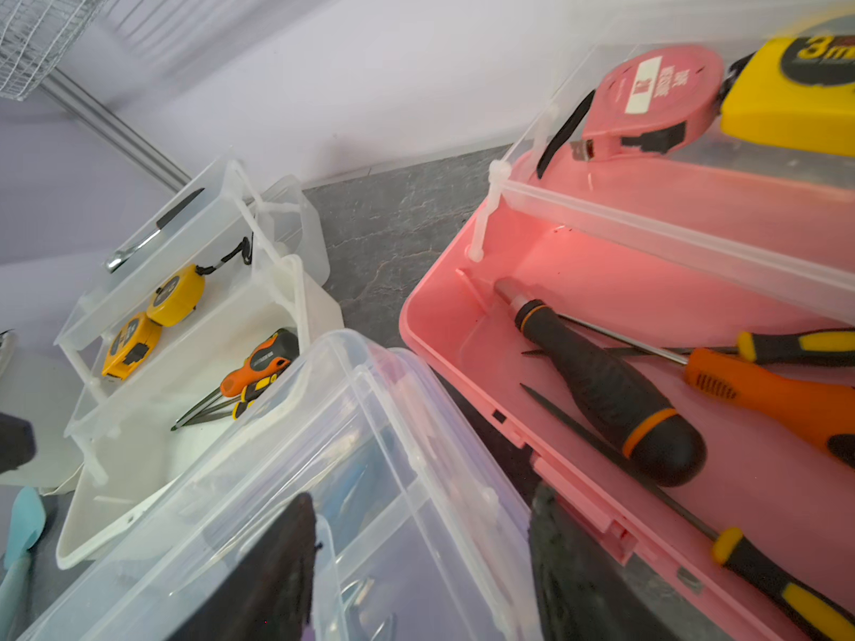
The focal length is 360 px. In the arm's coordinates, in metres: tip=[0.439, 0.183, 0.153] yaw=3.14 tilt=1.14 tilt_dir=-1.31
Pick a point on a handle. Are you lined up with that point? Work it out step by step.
Handle: at (817, 615)
Going straight down, the gripper lands at: (543, 552)
Error right in the picture ≈ 0.099 m
Error up in the picture ≈ -0.021 m
Picture right, in the arm's axes = (cos(yaw), sin(yaw)) = (cos(3.14), sin(3.14)) = (-1.000, 0.002)
Picture up, in the arm's axes = (-sin(yaw), cos(yaw)) = (-0.002, -1.000)
Move = error right × picture right + error up × picture up = 0.099 × (-1.000, 0.002) + (-0.021) × (-0.002, -1.000) = (-0.099, 0.021) m
Goal = tip + move = (0.439, 0.183) + (-0.099, 0.021) = (0.340, 0.204) m
Length of the move = √((-0.099)² + 0.021²) = 0.101 m
Lined up (within 0.02 m)? 0.101 ≥ 0.02, so no
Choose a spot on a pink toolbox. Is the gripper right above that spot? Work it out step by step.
Pink toolbox: at (842, 528)
Going straight down, the gripper lands at: (543, 552)
Error right in the picture ≈ 0.123 m
Error up in the picture ≈ 0.005 m
Picture right, in the arm's axes = (cos(yaw), sin(yaw)) = (cos(3.14), sin(3.14)) = (-1.000, 0.002)
Picture up, in the arm's axes = (-sin(yaw), cos(yaw)) = (-0.002, -1.000)
Move = error right × picture right + error up × picture up = 0.123 × (-1.000, 0.002) + 0.005 × (-0.002, -1.000) = (-0.123, -0.005) m
Goal = tip + move = (0.439, 0.183) + (-0.123, -0.005) = (0.316, 0.178) m
Length of the move = √((-0.123)² + (-0.005)²) = 0.123 m
Lined up (within 0.02 m)? 0.123 ≥ 0.02, so no
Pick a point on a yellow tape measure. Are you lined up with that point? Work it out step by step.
Yellow tape measure: at (828, 92)
Going straight down, the gripper lands at: (543, 552)
Error right in the picture ≈ 0.154 m
Error up in the picture ≈ 0.128 m
Picture right, in the arm's axes = (cos(yaw), sin(yaw)) = (cos(3.14), sin(3.14)) = (-1.000, 0.002)
Picture up, in the arm's axes = (-sin(yaw), cos(yaw)) = (-0.002, -1.000)
Move = error right × picture right + error up × picture up = 0.154 × (-1.000, 0.002) + 0.128 × (-0.002, -1.000) = (-0.154, -0.128) m
Goal = tip + move = (0.439, 0.183) + (-0.154, -0.128) = (0.285, 0.055) m
Length of the move = √((-0.154)² + (-0.128)²) = 0.200 m
Lined up (within 0.02 m)? 0.200 ≥ 0.02, so no
